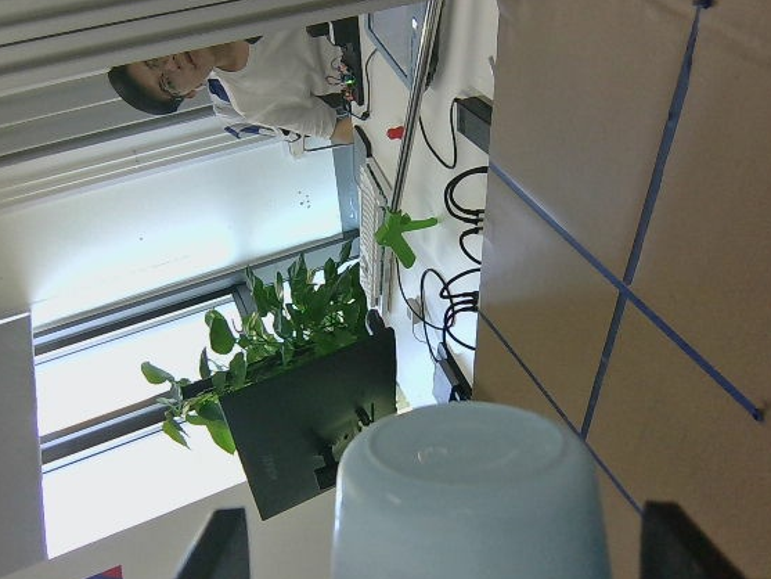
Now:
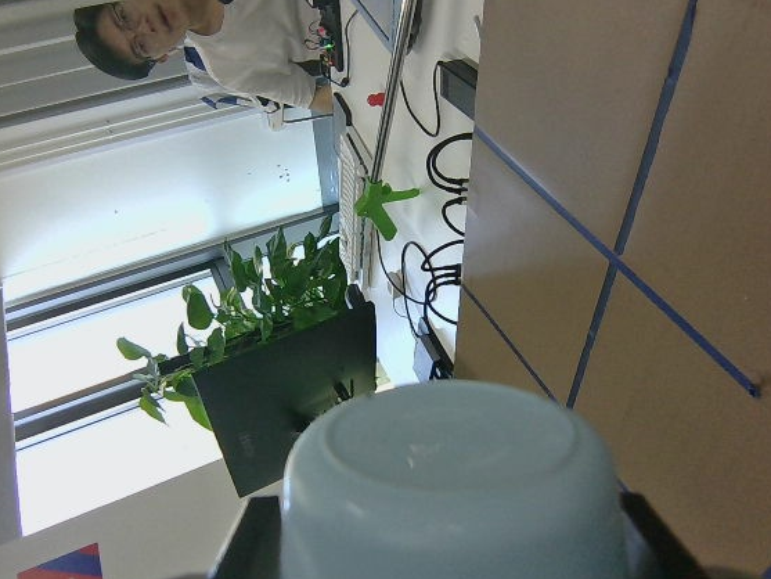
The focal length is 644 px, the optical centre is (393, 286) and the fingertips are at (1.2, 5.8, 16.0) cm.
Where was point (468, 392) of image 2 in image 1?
[482, 411]
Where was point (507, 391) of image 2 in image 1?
[514, 411]
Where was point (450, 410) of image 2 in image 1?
[468, 425]
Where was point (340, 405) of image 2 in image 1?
[375, 423]
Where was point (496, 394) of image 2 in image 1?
[505, 413]
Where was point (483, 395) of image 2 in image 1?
[495, 414]
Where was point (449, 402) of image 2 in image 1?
[466, 419]
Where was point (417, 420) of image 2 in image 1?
[441, 432]
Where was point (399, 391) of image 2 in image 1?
[422, 411]
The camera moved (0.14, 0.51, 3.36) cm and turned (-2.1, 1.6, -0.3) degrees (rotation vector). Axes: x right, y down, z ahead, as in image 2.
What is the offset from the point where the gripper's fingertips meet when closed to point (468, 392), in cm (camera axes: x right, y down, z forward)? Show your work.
In image 1: (482, 411)
Lens distortion: small
Without the rotation = (482, 411) rotated by (2.1, -1.6, 0.3) degrees = (463, 387)
Shift in x = 463 - 468 = -5 px, too small to triangulate
Depth by eye ≈ 15.1 cm
Right of the camera = (x - centre x) × depth / focal length = (468 - 393) × 15.1 / 644 = 1.8 cm
Down from the camera = (y - centre y) × depth / focal length = (392 - 286) × 15.1 / 644 = 2.5 cm
Offset = (right, down, depth) - fingertips = (1.8, 2.5, 15.1) - (1.2, 5.8, 16.0) = (0.6, -3.3, -0.9) cm
Would the fingertips close on that exact spot? no
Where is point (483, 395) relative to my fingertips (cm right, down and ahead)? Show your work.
In image 1: (495, 414)
Lens distortion: small
Without the rotation = (495, 414) rotated by (2.1, -1.6, 0.3) degrees = (475, 390)
Shift in x = 475 - 483 = -8 px, too small to triangulate
Depth by eye ≈ 14.9 cm
Right of the camera = (x - centre x) × depth / focal length = (483 - 393) × 14.9 / 644 = 2.1 cm
Down from the camera = (y - centre y) × depth / focal length = (395 - 286) × 14.9 / 644 = 2.5 cm
Offset = (right, down, depth) - fingertips = (2.1, 2.5, 14.9) - (1.2, 5.8, 16.0) = (0.9, -3.3, -1.1) cm
Would the fingertips close on that exact spot? no
